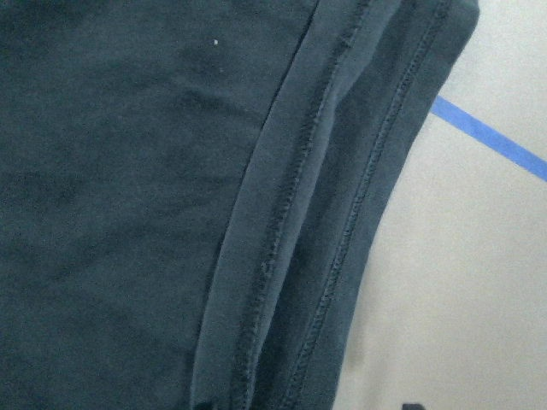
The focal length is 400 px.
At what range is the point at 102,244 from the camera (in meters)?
0.152

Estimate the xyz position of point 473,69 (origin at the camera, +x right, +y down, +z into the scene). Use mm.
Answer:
(106, -71, 209)

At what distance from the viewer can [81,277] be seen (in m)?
0.150

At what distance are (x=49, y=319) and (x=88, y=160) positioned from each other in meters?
0.062

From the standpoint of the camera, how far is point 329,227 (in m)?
0.174

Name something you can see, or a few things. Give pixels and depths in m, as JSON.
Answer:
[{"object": "hems", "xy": [291, 213], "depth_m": 0.164}]

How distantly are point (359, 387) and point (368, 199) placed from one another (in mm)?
86

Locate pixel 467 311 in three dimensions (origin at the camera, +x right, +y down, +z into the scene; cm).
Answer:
(9.7, 5.4, 19.8)

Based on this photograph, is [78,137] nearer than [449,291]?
Yes

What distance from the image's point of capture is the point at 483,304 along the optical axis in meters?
0.200

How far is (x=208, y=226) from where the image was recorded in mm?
162

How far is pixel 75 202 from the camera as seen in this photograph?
0.151 metres

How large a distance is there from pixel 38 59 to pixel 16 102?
0.062ft

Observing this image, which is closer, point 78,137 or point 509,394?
point 78,137

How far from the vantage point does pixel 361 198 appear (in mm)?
181

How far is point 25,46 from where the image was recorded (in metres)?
0.150

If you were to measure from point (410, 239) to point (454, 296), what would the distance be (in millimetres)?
37

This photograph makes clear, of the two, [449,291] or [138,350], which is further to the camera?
[449,291]
